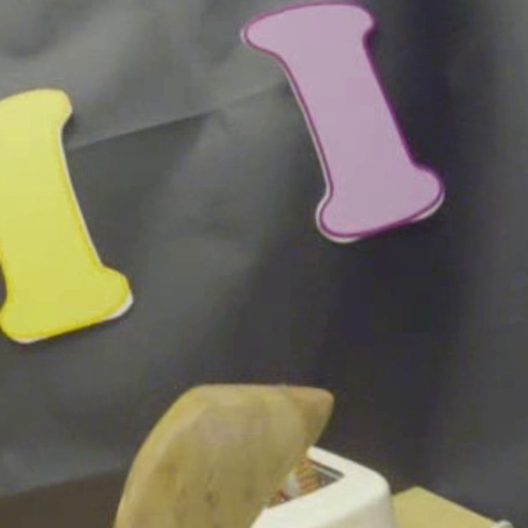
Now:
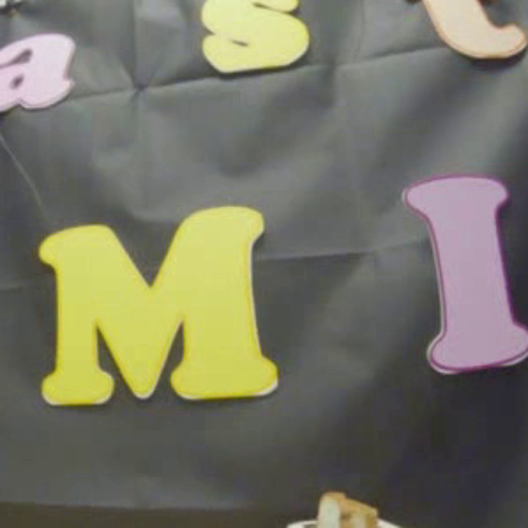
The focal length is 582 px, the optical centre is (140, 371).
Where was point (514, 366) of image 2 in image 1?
[426, 219]
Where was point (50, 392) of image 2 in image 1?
out of view
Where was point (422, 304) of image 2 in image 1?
[295, 161]
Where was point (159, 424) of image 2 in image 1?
[3, 382]
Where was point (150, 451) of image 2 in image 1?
[2, 418]
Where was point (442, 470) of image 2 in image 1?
[369, 361]
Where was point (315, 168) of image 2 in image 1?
[126, 29]
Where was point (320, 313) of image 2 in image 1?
[166, 197]
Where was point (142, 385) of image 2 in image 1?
out of view
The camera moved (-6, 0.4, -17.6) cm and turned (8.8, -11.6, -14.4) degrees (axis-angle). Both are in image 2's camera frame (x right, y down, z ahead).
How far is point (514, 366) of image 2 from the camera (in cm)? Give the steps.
In image 1: (426, 219)
Lens distortion: too large to triangulate
Depth by eye ≈ 66.2 cm
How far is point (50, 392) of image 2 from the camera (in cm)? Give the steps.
In image 1: out of view, so can't triangulate
Depth by eye ≈ 87.2 cm
